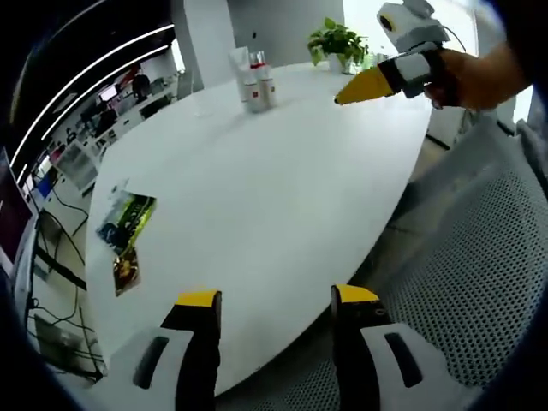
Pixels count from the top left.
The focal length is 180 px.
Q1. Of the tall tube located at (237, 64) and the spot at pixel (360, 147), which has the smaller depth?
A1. spot at pixel (360, 147)

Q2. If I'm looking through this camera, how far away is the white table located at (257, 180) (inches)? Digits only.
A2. 10.0

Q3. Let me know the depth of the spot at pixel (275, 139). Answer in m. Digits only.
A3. 0.323

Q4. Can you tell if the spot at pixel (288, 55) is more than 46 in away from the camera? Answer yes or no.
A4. Yes.

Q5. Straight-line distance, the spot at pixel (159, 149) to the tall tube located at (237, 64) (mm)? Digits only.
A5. 297

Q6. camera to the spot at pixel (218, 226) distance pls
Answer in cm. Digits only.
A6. 20.9

